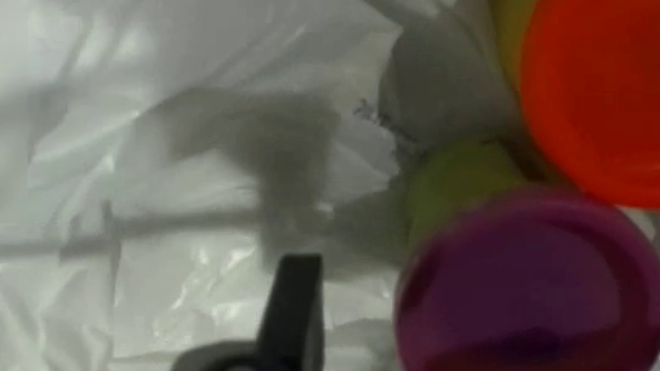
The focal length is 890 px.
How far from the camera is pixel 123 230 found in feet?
0.650

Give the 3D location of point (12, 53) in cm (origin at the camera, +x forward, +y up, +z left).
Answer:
(18.3, 2.6, 6.3)

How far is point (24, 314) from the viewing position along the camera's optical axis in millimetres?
200

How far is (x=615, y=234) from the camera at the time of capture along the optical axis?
15.6cm

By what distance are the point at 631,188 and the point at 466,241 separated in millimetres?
31

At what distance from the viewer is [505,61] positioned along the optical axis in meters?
0.179

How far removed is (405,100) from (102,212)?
0.070m

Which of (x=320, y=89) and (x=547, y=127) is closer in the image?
(x=547, y=127)

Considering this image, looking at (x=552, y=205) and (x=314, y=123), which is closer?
(x=552, y=205)

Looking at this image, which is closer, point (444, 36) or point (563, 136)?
point (563, 136)

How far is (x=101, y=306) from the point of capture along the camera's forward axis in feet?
0.668

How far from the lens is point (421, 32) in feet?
0.624

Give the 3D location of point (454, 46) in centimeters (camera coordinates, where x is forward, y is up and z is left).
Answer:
(19.0, 3.0, -2.7)

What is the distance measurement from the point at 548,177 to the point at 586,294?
23 millimetres

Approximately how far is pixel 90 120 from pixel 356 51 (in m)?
0.057

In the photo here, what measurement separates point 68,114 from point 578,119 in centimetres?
10.3

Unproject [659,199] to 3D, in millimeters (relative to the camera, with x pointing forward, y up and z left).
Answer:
(155, -3, -59)

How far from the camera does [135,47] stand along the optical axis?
0.185m

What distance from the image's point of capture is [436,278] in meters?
0.161

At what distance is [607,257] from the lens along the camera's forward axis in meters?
0.160
